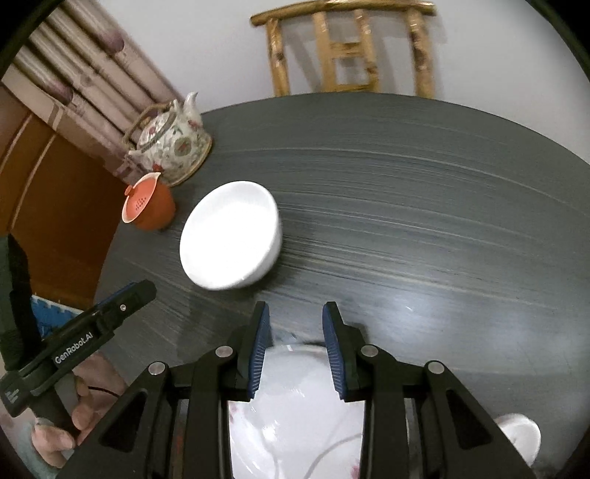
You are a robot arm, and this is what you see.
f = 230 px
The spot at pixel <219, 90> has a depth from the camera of 584 mm.
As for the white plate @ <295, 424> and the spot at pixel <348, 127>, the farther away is the spot at pixel <348, 127>.
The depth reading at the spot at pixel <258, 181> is 297 mm.
